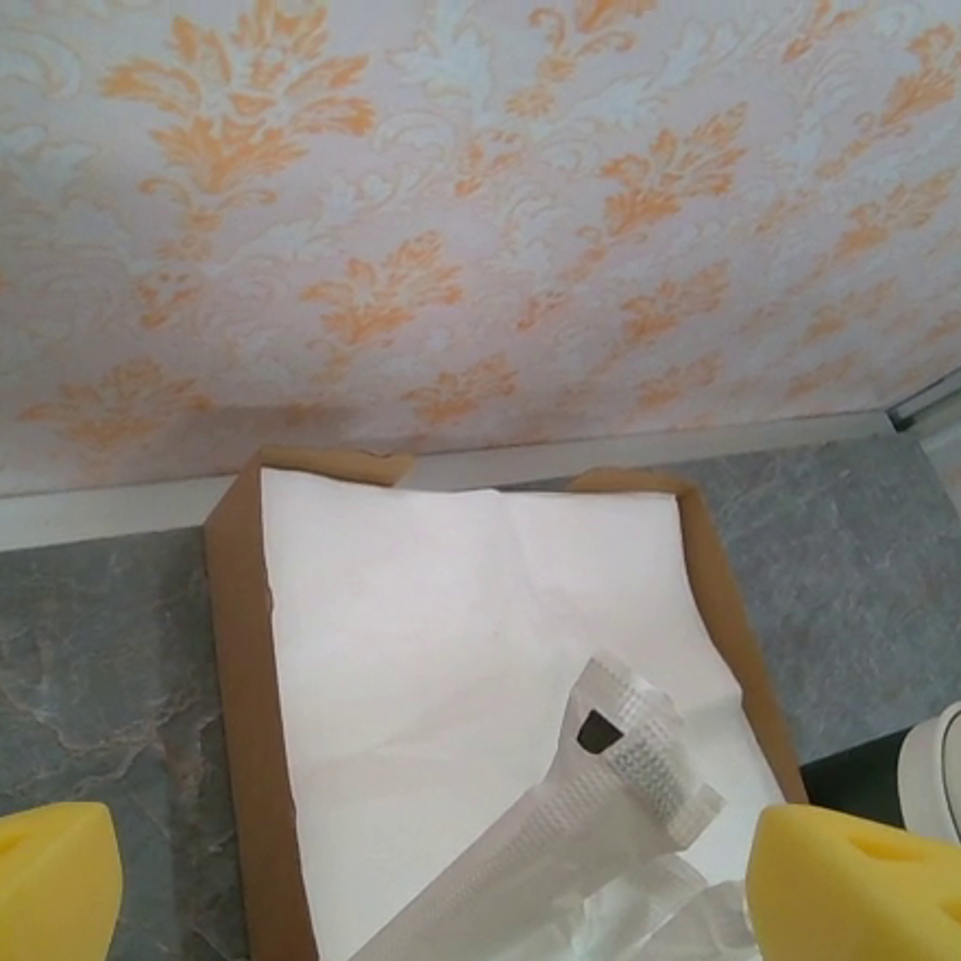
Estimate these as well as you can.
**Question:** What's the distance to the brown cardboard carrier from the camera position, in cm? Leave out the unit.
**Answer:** 28.0

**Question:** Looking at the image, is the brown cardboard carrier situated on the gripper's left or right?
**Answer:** left

